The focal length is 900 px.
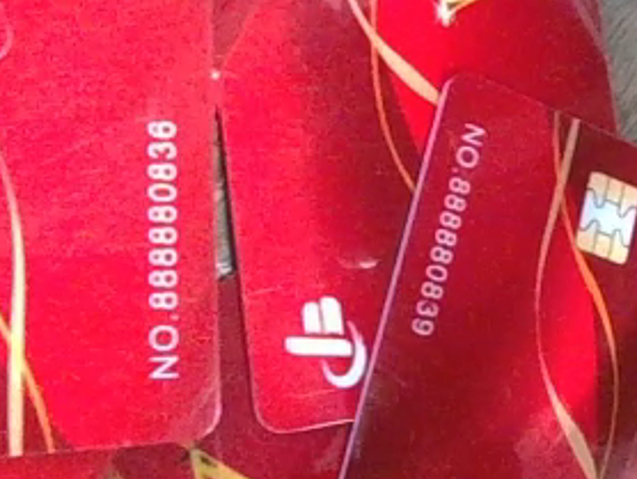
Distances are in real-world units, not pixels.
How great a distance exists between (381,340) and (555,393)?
0.081 ft

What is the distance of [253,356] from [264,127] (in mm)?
26

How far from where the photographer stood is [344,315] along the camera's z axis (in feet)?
0.345

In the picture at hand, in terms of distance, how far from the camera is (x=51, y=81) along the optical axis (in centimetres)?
9.6

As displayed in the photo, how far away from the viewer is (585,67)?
0.390 ft

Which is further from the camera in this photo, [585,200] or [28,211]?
[585,200]

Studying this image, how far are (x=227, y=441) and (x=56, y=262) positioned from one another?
0.086 feet

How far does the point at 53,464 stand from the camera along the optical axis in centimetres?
9.3

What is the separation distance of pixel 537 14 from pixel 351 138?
0.106 feet

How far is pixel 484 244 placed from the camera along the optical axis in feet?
0.364

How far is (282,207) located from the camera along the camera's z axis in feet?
0.342

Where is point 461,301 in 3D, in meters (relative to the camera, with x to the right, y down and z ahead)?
(0.018, 0.008, 0.109)

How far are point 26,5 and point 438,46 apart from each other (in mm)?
47

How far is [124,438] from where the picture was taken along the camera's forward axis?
9.3cm

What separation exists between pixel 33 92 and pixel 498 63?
0.056m

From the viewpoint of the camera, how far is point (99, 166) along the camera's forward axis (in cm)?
9.6

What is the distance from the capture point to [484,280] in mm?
110

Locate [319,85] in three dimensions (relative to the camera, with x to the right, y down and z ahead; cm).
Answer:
(0.0, -1.8, 10.7)

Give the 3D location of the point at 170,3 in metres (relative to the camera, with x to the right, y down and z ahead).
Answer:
(-0.016, -0.026, 0.101)
